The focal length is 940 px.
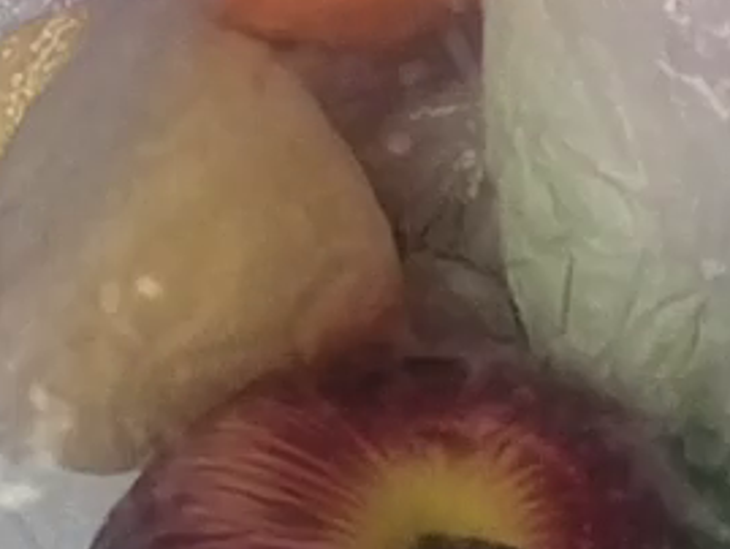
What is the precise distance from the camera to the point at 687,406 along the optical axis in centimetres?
13.2

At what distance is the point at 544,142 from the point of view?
0.437 ft

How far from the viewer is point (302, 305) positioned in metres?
0.119

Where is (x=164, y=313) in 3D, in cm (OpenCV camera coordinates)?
(-2.5, 0.5, 11.3)

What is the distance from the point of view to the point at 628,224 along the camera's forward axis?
0.437 feet

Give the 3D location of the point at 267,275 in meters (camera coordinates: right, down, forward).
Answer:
(-0.012, 0.000, 0.118)

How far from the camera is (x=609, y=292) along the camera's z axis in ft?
0.436

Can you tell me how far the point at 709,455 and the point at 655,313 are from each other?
0.023 meters

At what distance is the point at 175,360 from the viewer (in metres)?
0.113

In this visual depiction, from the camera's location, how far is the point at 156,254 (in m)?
0.115

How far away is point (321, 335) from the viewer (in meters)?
0.121

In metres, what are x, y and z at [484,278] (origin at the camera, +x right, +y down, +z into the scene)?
(0.018, 0.001, 0.143)

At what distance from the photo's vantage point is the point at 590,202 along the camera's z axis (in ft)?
0.436
